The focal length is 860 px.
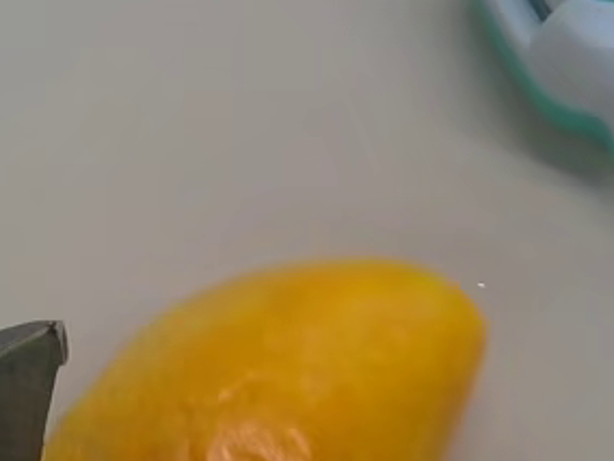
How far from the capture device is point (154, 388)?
0.122 metres

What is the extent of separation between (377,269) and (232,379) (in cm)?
3.3

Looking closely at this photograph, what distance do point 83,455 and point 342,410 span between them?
37 mm

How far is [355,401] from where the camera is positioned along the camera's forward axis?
4.82 inches

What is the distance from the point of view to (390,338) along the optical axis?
130 millimetres

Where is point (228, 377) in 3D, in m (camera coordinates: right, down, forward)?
(-0.011, 0.021, 0.120)

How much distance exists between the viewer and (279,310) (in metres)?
0.130

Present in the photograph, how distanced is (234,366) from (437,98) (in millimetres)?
95

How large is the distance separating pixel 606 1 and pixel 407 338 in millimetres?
77

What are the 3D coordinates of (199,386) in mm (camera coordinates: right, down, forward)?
(-15, 22, 120)

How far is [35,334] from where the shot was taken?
94 millimetres

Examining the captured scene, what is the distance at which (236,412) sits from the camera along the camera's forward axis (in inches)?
4.60

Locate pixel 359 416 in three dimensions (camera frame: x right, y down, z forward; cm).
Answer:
(0.8, 2.7, 12.2)

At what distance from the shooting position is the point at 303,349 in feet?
0.408

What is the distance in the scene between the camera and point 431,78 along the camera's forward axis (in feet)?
0.641

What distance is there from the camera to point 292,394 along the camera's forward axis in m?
0.120
